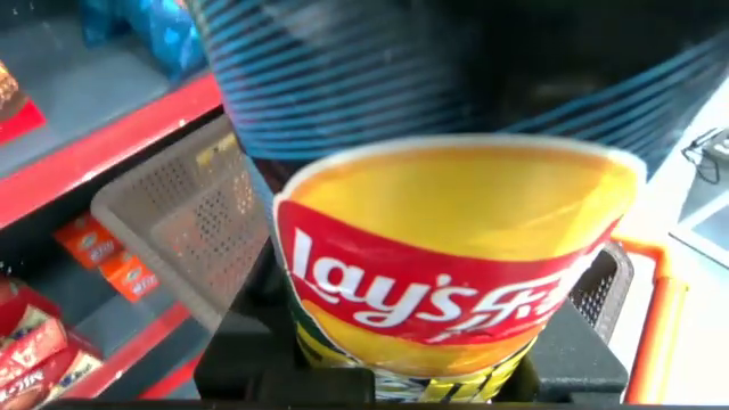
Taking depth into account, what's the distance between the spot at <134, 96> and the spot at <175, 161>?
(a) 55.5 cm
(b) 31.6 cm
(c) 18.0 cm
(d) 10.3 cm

(d)

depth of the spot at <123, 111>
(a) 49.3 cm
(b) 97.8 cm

(a)

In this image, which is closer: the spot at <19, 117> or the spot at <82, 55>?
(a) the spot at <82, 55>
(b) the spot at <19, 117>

(b)

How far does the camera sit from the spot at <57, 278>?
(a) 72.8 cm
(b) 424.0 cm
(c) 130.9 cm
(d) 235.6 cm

(a)

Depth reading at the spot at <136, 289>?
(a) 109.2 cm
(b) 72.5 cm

(b)

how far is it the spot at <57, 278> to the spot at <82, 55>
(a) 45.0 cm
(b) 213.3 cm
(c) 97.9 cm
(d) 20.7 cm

(a)

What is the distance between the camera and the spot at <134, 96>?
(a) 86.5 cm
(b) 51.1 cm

(b)

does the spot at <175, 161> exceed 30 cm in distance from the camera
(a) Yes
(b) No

(a)

